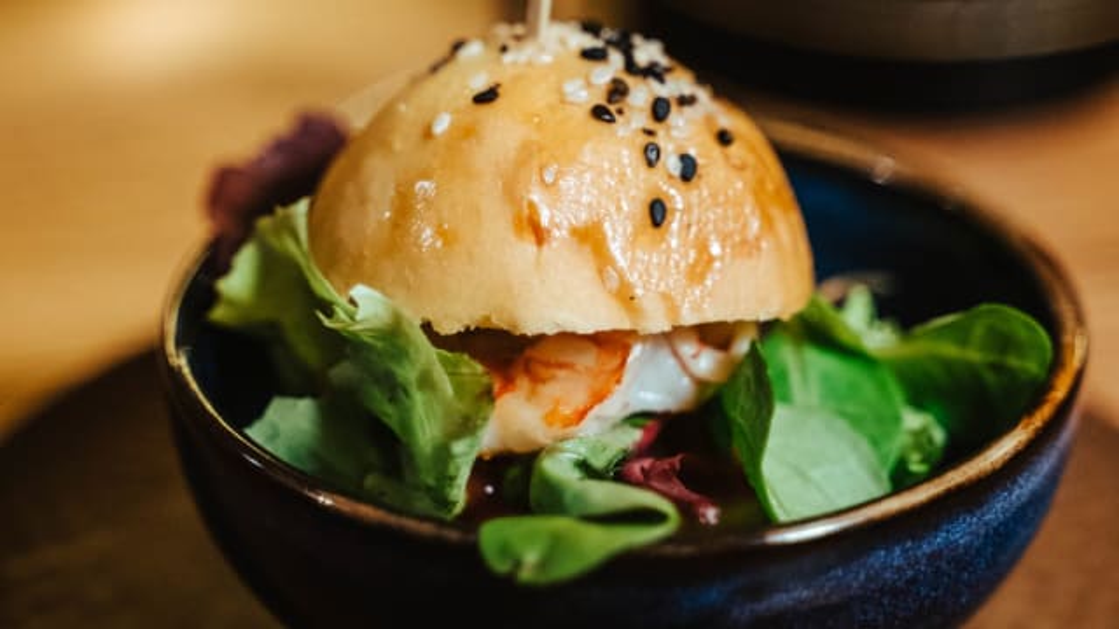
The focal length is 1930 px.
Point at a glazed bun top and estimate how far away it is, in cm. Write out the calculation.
Position in the image: (562, 194)
Endpoints: (324, 180), (799, 215)
Apparent size = √((799 - 324)² + (215 - 180)²) = 476 px
Physical size ≈ 6.2 cm
Depth = focal length × physical size / apparent size = 1930 × 6.2 / 476 = 25.1 cm
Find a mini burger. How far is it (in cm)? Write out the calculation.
Position in the image: (518, 290)
Endpoints: (214, 322), (806, 243)
Apparent size = √((806 - 214)² + (322 - 243)²) = 597 px
Physical size ≈ 7.8 cm
Depth = focal length × physical size / apparent size = 1930 × 7.8 / 597 = 25.2 cm
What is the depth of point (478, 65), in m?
0.264
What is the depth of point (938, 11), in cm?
29.8
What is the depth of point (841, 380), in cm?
27.3
